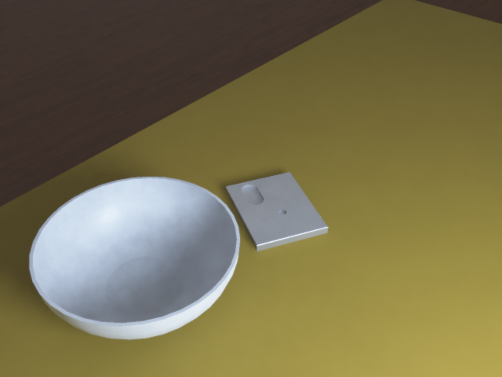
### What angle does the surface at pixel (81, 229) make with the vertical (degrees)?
33

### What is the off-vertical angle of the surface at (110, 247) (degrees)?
55

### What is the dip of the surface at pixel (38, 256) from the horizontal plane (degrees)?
81

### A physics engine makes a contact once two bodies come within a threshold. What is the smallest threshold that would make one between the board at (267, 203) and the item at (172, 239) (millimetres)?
44

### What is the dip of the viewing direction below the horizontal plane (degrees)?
40

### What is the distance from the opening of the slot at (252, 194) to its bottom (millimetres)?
4

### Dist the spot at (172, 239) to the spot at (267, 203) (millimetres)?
115

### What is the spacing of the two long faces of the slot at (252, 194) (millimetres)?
19

